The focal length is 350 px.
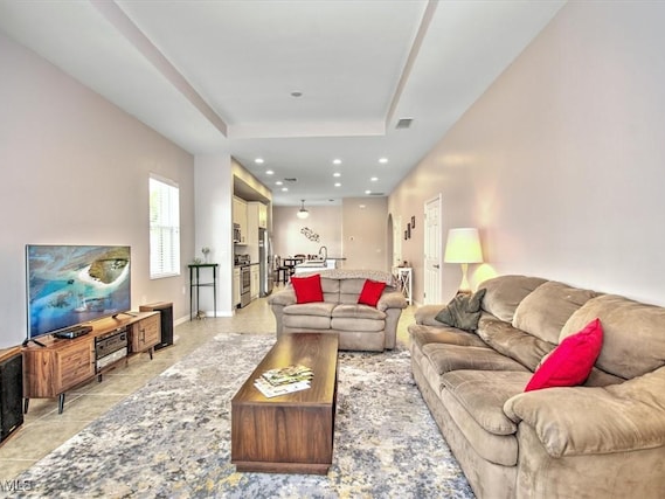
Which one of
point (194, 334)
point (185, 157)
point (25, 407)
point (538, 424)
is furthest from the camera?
point (185, 157)

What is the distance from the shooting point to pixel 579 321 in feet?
6.28

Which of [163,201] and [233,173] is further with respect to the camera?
[233,173]

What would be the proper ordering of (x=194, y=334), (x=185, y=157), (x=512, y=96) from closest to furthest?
(x=512, y=96) → (x=194, y=334) → (x=185, y=157)

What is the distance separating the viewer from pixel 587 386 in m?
1.65

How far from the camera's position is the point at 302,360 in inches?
103

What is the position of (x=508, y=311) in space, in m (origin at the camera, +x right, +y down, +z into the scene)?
(1.36, 0.48, 2.76)

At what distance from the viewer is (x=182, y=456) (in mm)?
2084

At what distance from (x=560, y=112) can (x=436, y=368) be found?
2.05m

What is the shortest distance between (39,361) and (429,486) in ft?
9.08

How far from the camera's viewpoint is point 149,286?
4.76 metres

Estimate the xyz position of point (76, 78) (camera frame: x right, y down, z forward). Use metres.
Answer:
(-2.50, -1.67, 3.41)

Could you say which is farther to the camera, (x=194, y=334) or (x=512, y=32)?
(x=194, y=334)

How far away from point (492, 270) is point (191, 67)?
385 cm

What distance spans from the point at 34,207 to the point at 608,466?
406 centimetres

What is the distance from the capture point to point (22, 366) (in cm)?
247

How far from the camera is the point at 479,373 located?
81.8 inches

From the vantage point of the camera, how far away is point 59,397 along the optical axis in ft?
8.95

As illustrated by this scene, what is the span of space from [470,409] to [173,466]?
165 cm

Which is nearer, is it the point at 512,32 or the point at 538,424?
the point at 538,424

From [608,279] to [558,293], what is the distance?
281mm

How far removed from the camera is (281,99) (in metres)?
4.49

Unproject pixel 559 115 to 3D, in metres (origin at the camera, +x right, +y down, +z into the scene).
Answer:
(1.66, -0.99, 2.64)
